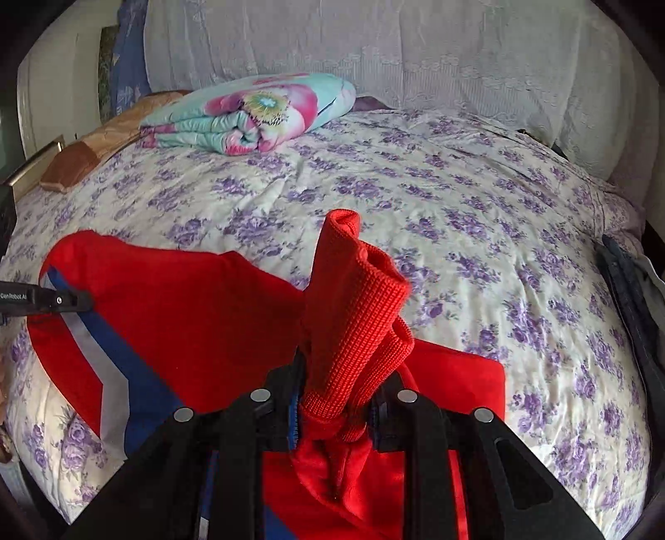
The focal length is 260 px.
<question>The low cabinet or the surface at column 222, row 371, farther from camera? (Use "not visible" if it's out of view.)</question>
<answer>not visible</answer>
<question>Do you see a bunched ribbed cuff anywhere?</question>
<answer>Yes</answer>
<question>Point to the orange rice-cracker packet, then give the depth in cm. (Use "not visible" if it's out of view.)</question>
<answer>not visible</answer>
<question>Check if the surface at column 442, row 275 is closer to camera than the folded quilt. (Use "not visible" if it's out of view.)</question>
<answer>Yes</answer>
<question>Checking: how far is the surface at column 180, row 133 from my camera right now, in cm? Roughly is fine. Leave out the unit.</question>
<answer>41</answer>
